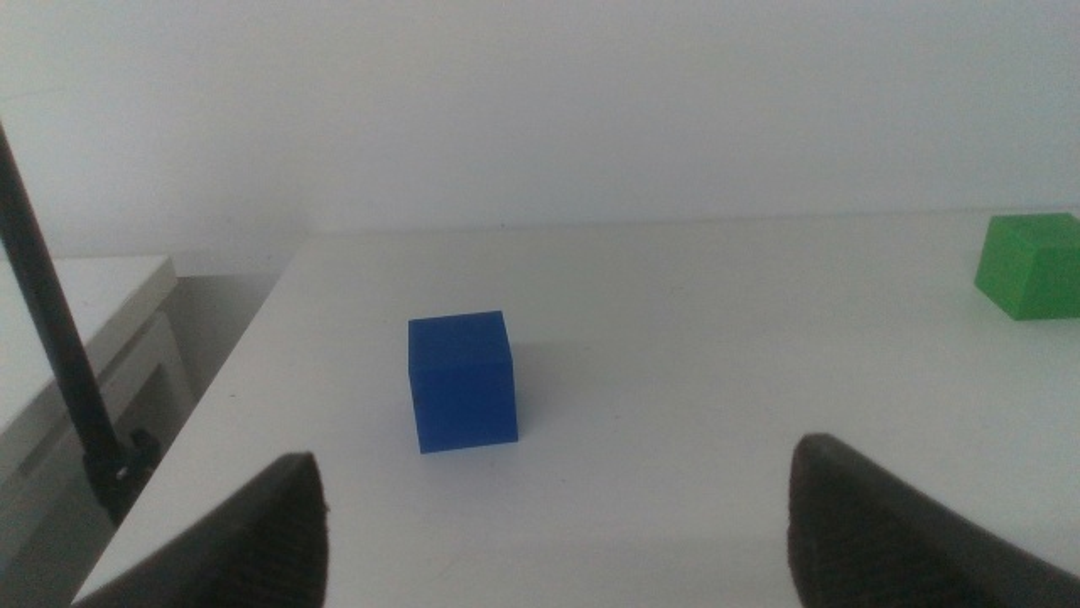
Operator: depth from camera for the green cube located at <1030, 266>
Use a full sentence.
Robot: The green cube located at <1030, 266> sits 45.6 centimetres from the camera.
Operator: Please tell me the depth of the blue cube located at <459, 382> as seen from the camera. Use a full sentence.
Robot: Looking through the camera, the blue cube located at <459, 382> is about 36.1 centimetres away.
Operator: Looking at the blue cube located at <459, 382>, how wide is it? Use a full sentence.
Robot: The blue cube located at <459, 382> has a width of 4.9 centimetres.
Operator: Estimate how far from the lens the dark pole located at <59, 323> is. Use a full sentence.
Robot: The scene depth at the dark pole located at <59, 323> is 43.3 centimetres.
